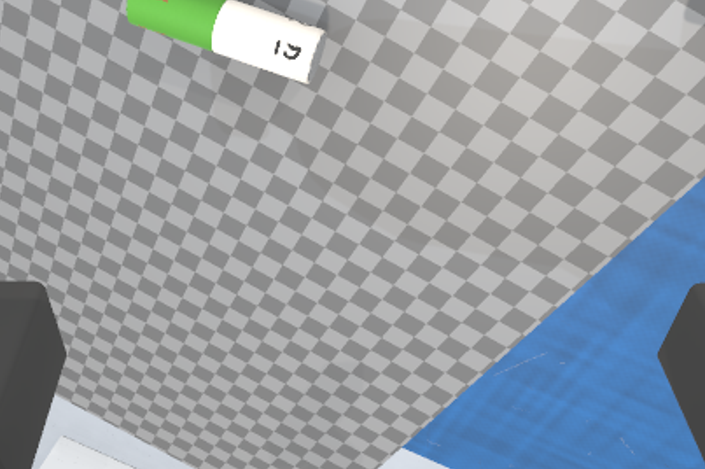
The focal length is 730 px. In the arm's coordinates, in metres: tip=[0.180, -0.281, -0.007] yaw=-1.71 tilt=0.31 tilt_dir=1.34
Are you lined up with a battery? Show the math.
Battery: at (226, 27)
Spot straight below the gripper: (448, 72)
Gap right in the picture ≈ -0.054 m
Gap up in the picture ≈ 0.010 m
Picture right, in the arm's axes = (cos(yaw), sin(yaw)) = (cos(-1.71), sin(-1.71)) = (-0.139, -0.990)
Picture up, in the arm's axes = (-sin(yaw), cos(yaw)) = (0.990, -0.139)
Move = gap right × picture right + gap up × picture up = -0.054 × (-0.139, -0.990) + 0.010 × (0.990, -0.139) = (0.017, 0.052) m
Goal = tip + move = (0.180, -0.281) + (0.017, 0.052) = (0.197, -0.229) m
Length of the move = √(0.017² + 0.052²) = 0.055 m
Lined up (within 0.02 m)? 0.055 ≥ 0.02, so no
